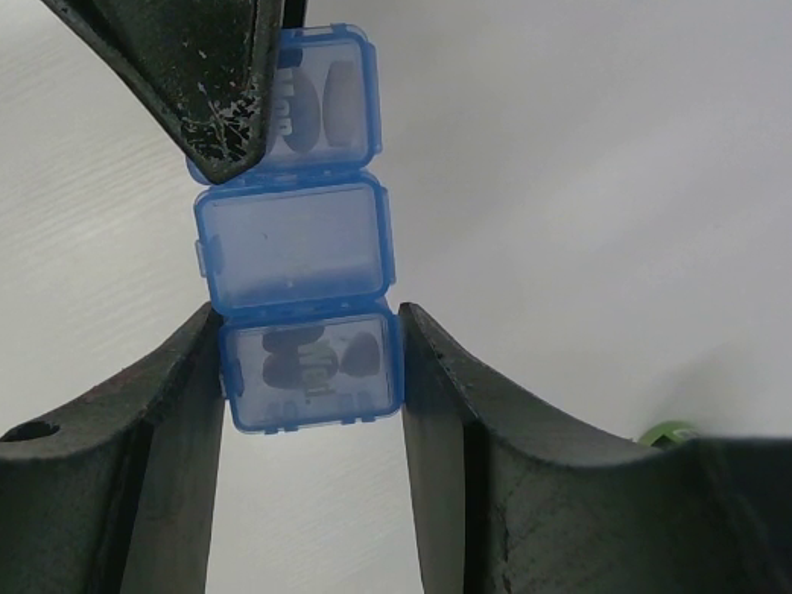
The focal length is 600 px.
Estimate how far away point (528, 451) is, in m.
0.062
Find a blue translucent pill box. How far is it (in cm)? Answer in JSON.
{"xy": [294, 236], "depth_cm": 12.4}
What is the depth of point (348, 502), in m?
0.331
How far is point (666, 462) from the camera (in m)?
0.040
